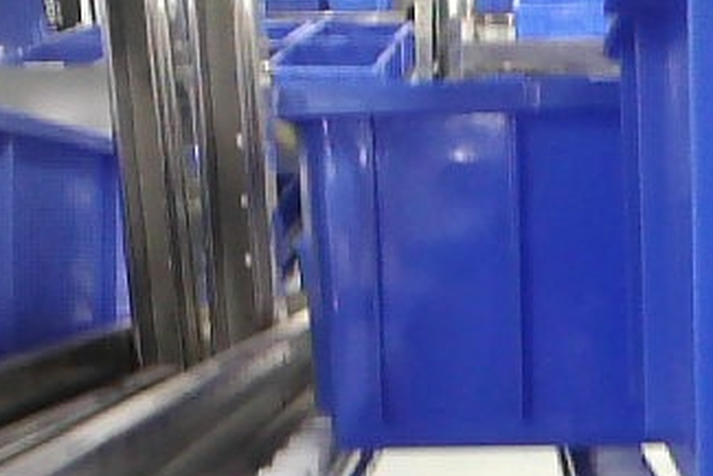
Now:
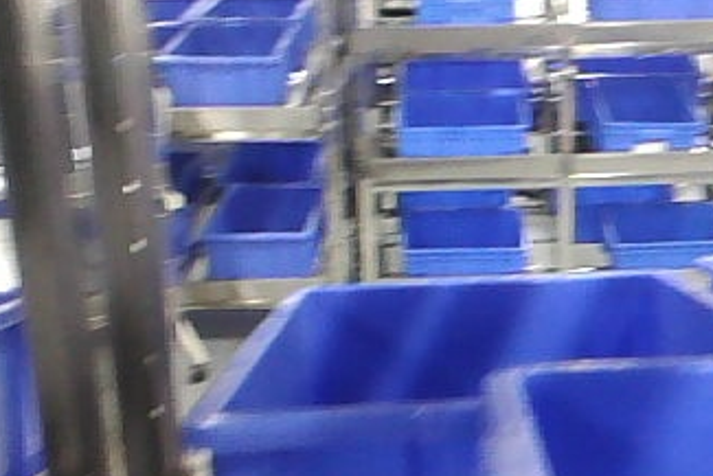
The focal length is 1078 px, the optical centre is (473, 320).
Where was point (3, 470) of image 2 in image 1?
[94, 300]
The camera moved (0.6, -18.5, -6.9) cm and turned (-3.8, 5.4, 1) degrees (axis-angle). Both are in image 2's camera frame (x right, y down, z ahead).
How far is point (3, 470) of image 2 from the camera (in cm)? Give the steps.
In image 1: (94, 300)
Lens distortion: small
With the camera's turn undone = (94, 300) rotated by (3.8, -5.4, -1) degrees = (-27, 234)
Disparity in y = 234 - 470 = -236 px
Pixels from centre = 234 - 320 = -86 px
Depth = (focal length × move down - pixels from centre × move ahead) / disparity = (1078 × (-18.5) - (-86) × (-6.9)) / (-236) = (-19943 - 593.4) / (-236) = -20536.4 / (-236) = 87.0 cm
